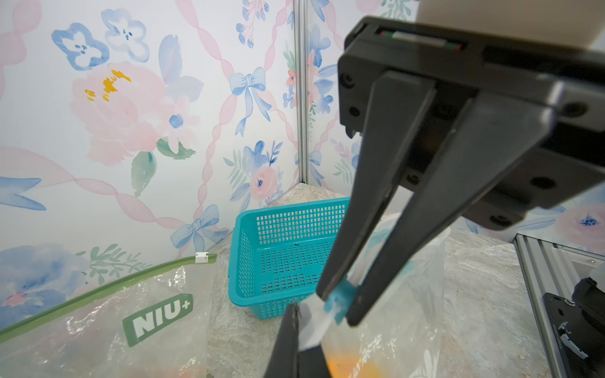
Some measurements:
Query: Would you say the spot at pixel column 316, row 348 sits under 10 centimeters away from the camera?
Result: yes
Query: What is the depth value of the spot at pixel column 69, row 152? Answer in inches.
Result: around 13.6 inches
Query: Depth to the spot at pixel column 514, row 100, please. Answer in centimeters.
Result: around 6.2 centimeters
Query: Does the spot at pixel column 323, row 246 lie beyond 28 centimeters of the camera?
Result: yes
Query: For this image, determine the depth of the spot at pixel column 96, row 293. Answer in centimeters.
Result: around 19.8 centimeters
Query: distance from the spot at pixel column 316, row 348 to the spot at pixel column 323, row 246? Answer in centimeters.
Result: around 54.1 centimeters
